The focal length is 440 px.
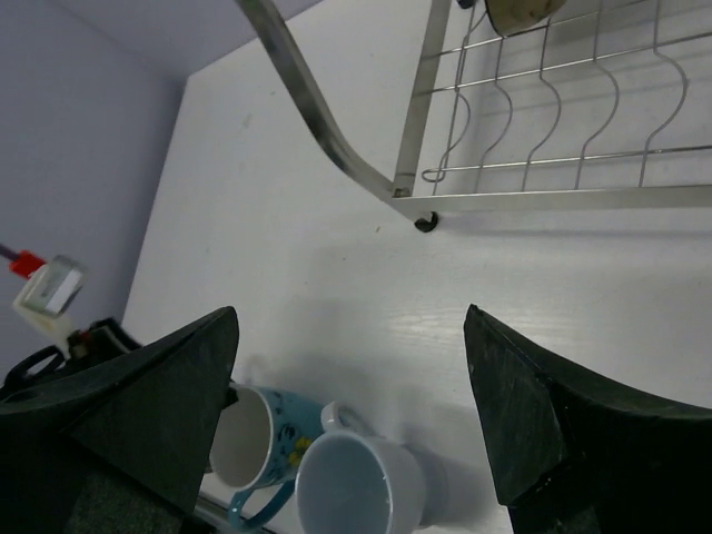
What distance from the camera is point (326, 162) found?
1.793 feet

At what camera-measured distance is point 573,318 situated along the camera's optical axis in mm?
323

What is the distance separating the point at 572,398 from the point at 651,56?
0.378 metres

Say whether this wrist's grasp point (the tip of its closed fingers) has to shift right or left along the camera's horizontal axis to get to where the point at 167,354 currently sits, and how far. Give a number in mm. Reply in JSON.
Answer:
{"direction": "left", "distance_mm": 40}

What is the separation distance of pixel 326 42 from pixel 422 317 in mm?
437

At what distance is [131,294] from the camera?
30.70 inches

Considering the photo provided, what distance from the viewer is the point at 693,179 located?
0.300 metres

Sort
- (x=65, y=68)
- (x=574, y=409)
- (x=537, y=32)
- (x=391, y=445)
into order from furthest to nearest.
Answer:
(x=65, y=68) > (x=537, y=32) > (x=391, y=445) > (x=574, y=409)

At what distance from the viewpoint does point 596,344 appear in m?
0.309

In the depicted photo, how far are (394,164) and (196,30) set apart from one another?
52.1 cm

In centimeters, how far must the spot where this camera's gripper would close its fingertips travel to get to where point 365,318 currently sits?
29.5

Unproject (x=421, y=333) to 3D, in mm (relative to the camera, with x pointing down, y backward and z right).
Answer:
(62, -399, 51)

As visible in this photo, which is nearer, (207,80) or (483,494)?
(483,494)

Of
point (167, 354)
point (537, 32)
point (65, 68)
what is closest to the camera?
point (167, 354)

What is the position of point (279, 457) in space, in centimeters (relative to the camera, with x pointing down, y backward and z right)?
(15.6, -35.2, -6.9)

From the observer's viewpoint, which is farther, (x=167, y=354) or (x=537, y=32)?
(x=537, y=32)

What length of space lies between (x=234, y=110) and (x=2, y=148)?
14.17 inches

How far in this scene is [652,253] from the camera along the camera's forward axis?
303mm

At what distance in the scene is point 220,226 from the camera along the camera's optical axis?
25.82 inches

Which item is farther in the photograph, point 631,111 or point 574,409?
point 631,111

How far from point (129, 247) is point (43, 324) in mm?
553

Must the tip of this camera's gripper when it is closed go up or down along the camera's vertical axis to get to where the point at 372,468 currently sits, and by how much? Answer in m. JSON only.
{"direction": "down", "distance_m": 0.143}

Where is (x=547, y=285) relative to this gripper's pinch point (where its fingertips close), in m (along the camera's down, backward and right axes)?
(-0.002, -0.192, 0.148)

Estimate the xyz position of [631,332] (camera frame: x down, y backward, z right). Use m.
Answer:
(0.046, -0.298, 0.183)

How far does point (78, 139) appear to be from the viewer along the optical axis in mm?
760

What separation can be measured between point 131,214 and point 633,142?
2.675ft

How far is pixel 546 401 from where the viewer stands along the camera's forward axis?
0.266 feet
